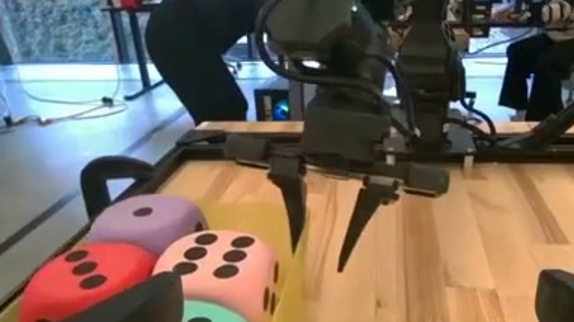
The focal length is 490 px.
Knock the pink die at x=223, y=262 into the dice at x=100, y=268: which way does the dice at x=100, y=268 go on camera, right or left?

left

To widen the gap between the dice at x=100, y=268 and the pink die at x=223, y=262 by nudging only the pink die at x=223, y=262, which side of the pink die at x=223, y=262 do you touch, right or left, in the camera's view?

left

